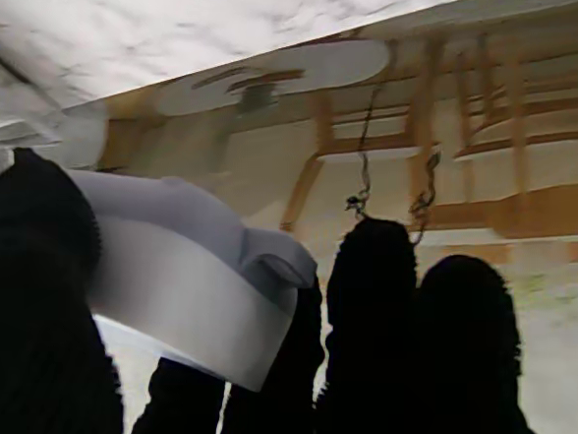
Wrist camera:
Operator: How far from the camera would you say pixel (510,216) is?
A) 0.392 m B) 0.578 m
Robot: B
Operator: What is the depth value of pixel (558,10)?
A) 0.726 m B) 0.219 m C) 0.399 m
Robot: A
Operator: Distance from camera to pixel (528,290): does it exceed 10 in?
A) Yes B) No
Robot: A
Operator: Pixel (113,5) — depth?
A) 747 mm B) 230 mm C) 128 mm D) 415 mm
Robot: D
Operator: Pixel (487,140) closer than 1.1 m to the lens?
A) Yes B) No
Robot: A
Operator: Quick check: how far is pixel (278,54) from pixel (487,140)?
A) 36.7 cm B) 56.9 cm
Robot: A
